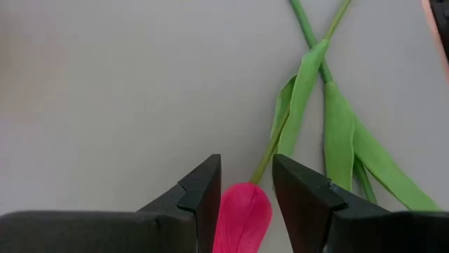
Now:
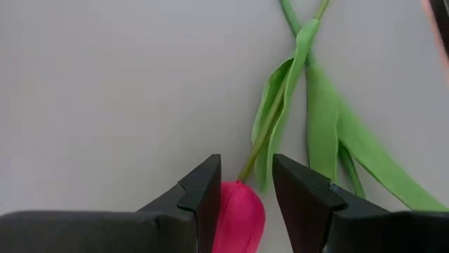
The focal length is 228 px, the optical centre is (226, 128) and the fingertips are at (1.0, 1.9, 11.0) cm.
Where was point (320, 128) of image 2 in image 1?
[337, 142]
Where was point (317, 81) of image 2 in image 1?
[333, 98]
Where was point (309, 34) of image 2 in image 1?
[315, 55]
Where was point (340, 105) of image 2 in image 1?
[355, 122]
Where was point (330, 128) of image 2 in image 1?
[345, 142]
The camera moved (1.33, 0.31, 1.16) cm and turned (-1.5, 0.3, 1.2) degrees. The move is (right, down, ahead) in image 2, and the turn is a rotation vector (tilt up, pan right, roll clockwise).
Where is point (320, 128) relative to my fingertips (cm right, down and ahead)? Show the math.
Same point in image 1: (337, 142)
Lens distortion: small
With the camera's turn undone = (337, 142) rotated by (1.5, -0.3, -1.2) degrees = (336, 134)
Shift in x = 336 − 320 = 16 px
Pixels from centre = 336 − 226 = 110 px
Depth = (focal length × move right − pixels from centre × move ahead) ÷ shift = (228 × 1.33 − 110 × 1.16) ÷ 16 = (303.24 − 127.6) ÷ 16 = 175.64 ÷ 16 = 11.0 cm
Right of the camera = (x − centre x) × depth ÷ focal length = (320 − 226) × 11.0 ÷ 228 = 4.5 cm
Down from the camera = (y − centre y) × depth ÷ focal length = (128 − 128) × 11.0 ÷ 228 = 0.0 cm
From the fingertips = (right, down, depth) − fingertips = (4.5, 0.0, 11.0) − (1.0, 1.9, 11.0) = (3.5, -1.9, 0.0) cm
Would closing now pinch that exact spot? maybe
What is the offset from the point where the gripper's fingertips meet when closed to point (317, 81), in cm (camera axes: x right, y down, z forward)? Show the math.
Same point in image 1: (333, 98)
Lens distortion: small
With the camera's turn undone = (333, 98) rotated by (1.5, -0.3, -1.2) degrees = (331, 90)
Shift in x = 331 − 317 = 14 px
Pixels from centre = 331 − 226 = 105 px
Depth = (focal length × move right − pixels from centre × move ahead) ÷ shift = (228 × 1.33 − 105 × 1.16) ÷ 14 = (303.24 − 121.8) ÷ 14 = 181.44 ÷ 14 = 13.0 cm
Right of the camera = (x − centre x) × depth ÷ focal length = (317 − 226) × 13.0 ÷ 228 = 5.2 cm
Down from the camera = (y − centre y) × depth ÷ focal length = (81 − 128) × 13.0 ÷ 228 = -2.7 cm
From the fingertips = (right, down, depth) − fingertips = (5.2, -2.7, 13.0) − (1.0, 1.9, 11.0) = (4.2, -4.6, 2.0) cm
Would closing now pinch that exact spot? no
